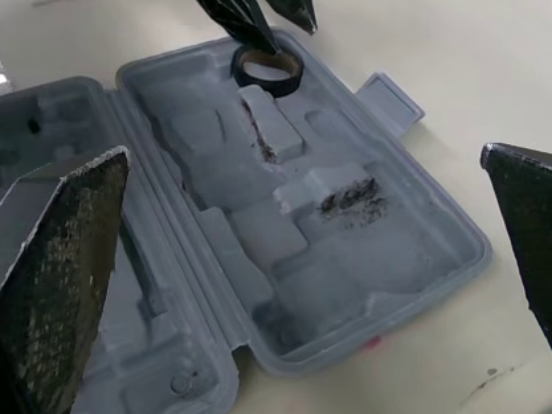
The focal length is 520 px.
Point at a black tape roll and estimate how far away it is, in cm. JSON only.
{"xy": [287, 61], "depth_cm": 31.3}
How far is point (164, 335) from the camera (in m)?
0.20
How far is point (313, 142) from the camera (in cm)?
27.9
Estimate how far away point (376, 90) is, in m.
0.30
